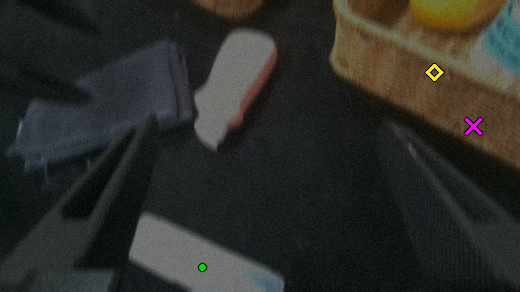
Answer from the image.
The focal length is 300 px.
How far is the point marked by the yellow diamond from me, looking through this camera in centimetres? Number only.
20.6

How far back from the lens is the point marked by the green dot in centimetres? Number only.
22.4

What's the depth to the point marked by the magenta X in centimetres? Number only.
22.5

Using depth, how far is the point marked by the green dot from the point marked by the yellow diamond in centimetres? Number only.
21.7

